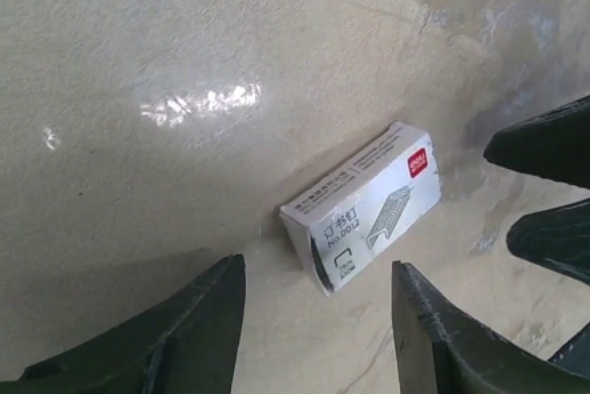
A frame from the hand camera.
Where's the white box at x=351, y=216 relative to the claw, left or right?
right
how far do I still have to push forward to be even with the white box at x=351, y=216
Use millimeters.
roughly 20 mm
